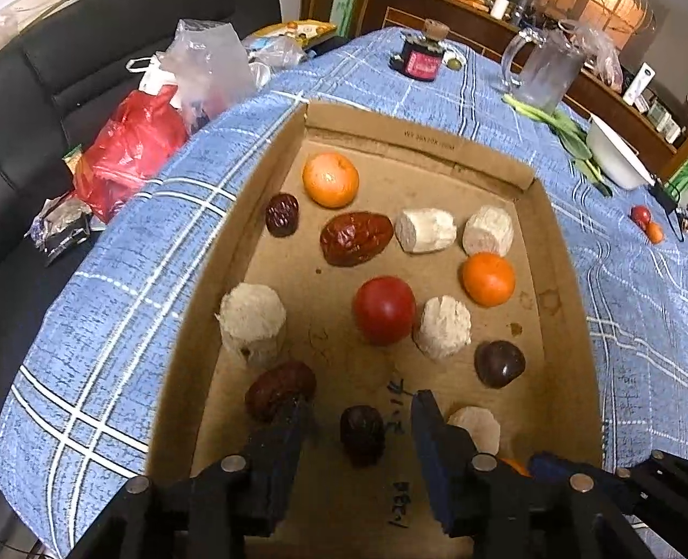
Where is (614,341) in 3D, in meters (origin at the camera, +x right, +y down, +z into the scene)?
(0.227, 0.046, 0.208)

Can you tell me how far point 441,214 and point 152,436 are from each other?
0.604 ft

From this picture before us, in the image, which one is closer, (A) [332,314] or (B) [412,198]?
(A) [332,314]

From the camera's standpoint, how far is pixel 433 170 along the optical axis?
0.862ft

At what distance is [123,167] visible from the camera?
46.3cm

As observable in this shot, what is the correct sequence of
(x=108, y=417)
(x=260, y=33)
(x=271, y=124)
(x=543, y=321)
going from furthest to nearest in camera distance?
1. (x=260, y=33)
2. (x=271, y=124)
3. (x=543, y=321)
4. (x=108, y=417)

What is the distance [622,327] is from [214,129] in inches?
15.51

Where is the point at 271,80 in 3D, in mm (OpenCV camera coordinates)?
(-81, -221, 314)

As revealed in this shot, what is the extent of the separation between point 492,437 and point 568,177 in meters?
0.347

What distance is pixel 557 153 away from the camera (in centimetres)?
35.6

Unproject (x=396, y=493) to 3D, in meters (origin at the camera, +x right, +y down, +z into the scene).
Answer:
(0.023, 0.095, 0.125)

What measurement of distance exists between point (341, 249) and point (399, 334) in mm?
54

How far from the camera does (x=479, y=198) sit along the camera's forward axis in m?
0.259

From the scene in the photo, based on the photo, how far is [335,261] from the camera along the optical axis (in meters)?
0.181

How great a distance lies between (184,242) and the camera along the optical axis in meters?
0.175

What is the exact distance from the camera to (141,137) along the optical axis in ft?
1.548

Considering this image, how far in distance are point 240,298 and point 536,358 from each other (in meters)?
0.178

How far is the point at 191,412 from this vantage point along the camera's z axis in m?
0.120

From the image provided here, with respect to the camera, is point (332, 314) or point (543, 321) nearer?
point (332, 314)

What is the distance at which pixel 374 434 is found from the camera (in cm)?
12.5

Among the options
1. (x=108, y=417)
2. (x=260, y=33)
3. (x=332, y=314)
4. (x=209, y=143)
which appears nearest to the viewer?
(x=108, y=417)

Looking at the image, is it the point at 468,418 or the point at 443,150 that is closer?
the point at 468,418

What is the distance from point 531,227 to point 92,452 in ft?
1.058
